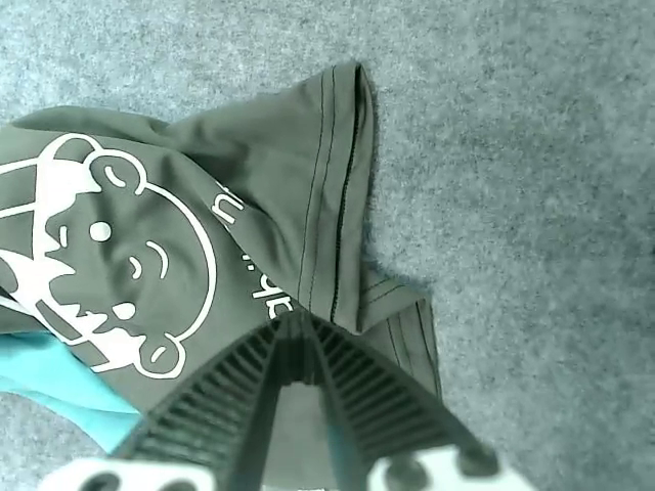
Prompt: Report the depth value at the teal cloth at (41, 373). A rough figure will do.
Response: ~24cm

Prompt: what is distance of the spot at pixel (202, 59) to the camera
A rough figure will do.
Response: ~26cm

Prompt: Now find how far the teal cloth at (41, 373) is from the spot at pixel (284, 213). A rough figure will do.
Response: ~15cm

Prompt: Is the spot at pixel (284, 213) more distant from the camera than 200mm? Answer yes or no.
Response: Yes

